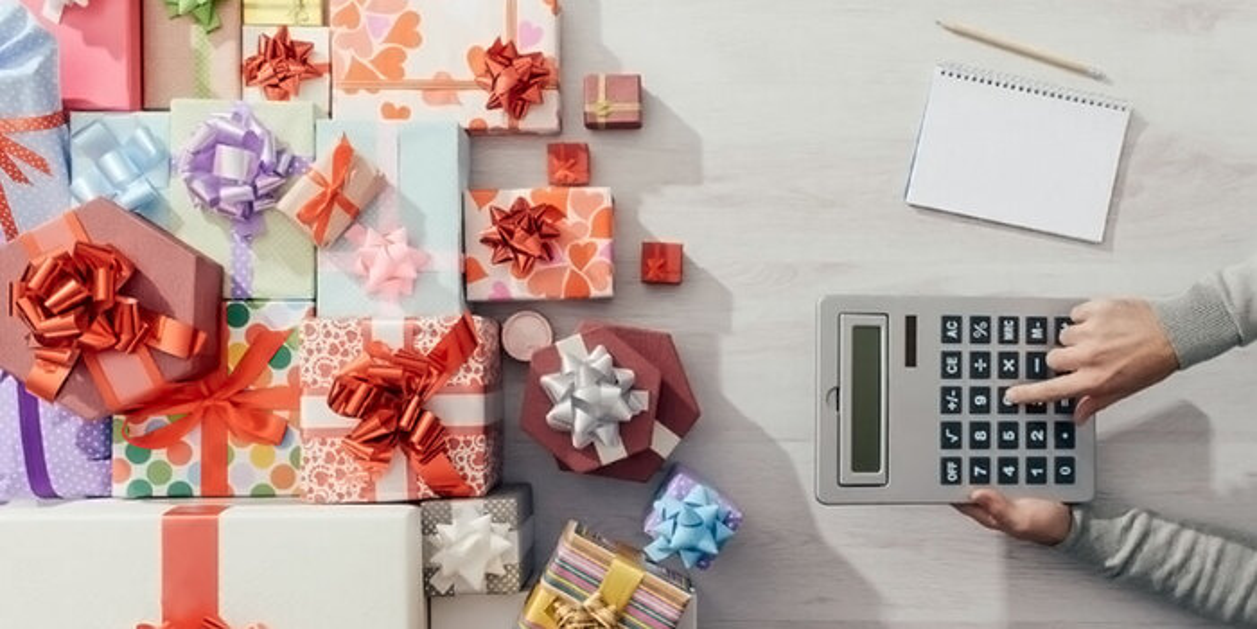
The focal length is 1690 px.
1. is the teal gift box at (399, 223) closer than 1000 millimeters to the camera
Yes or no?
no
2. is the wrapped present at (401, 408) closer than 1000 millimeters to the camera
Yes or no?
no
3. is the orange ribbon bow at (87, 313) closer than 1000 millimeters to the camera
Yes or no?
no
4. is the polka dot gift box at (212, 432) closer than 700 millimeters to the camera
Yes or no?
no
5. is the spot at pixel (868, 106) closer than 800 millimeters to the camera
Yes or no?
no
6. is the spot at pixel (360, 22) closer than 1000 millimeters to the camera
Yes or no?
no
